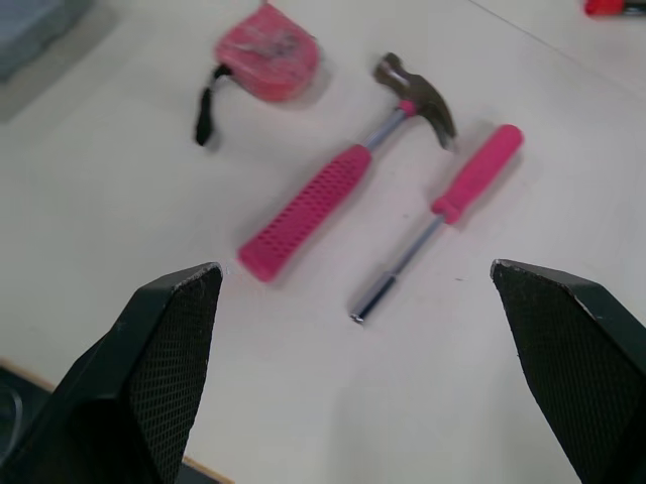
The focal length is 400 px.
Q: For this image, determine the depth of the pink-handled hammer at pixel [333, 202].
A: The range from the camera to the pink-handled hammer at pixel [333, 202] is 0.220 metres.
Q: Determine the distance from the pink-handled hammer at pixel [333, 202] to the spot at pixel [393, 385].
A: The direct distance between the pink-handled hammer at pixel [333, 202] and the spot at pixel [393, 385] works out to 0.101 metres.
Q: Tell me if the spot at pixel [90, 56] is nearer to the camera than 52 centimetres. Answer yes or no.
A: yes
